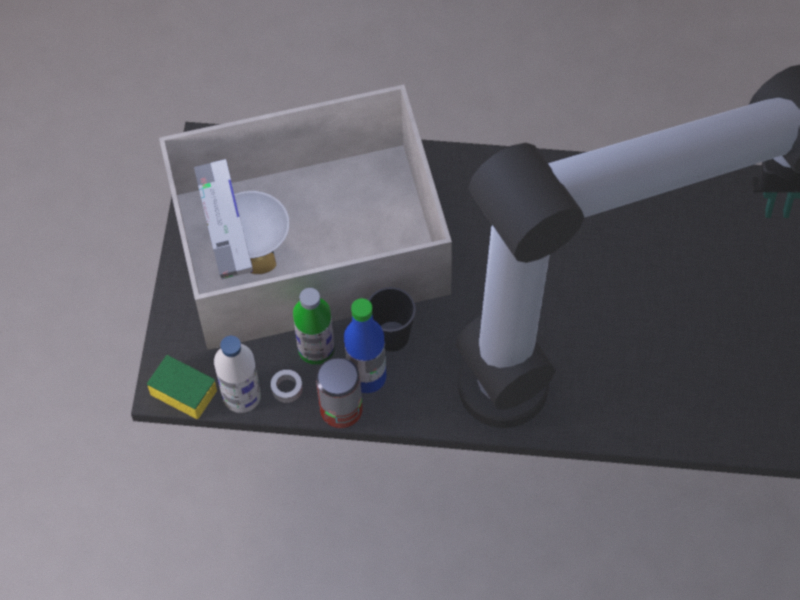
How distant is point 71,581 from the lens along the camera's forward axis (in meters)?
3.564

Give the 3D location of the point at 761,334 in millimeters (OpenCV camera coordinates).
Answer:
(573, 55, 3013)

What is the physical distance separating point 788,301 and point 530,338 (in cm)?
51.1

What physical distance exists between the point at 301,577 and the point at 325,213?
2.590 feet

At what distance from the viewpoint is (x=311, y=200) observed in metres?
3.144

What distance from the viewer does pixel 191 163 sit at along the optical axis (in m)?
3.083

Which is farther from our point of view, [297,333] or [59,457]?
[59,457]

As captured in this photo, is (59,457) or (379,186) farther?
(59,457)

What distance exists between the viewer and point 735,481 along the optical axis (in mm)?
3630

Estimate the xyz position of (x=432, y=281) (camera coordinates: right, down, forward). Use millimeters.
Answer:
(51, -29, 3006)

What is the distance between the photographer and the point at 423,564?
3.565m

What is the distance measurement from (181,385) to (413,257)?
411 mm

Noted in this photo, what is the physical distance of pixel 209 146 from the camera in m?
3.053

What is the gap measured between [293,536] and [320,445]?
0.633 ft

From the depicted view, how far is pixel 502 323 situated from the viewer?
106.73 inches

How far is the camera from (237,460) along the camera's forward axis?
3.673 meters

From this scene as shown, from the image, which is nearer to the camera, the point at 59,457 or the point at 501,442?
the point at 501,442
